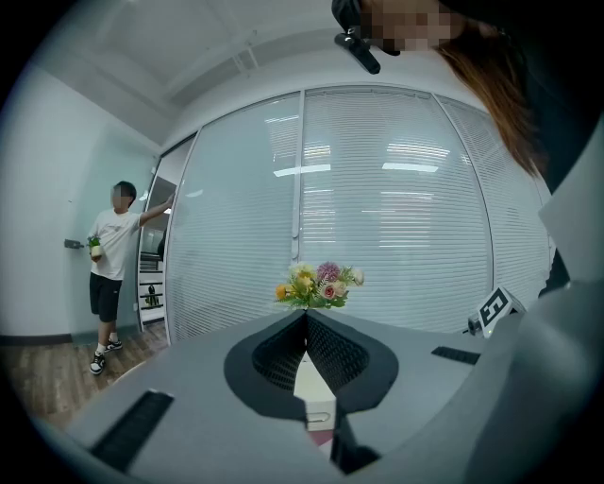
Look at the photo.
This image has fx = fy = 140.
Q1. What's the z-distance of point x=205, y=320 from the camera?
A1. 72.4 cm

Q2. How far away from the viewer does point x=301, y=274 sit?
A2. 42.8 cm

Q3. Order point x=273, y=131 and point x=384, y=186 by distance to the camera: which is closest?
A3. point x=384, y=186

Q4. Using depth, how far is point x=214, y=292 from point x=301, y=274?
A4. 62.4 cm

Q5. Has point x=214, y=292 got more than 40 cm of space between it and the camera?
A5. yes

Q6. Camera distance of point x=209, y=242?
A6. 78.6 cm

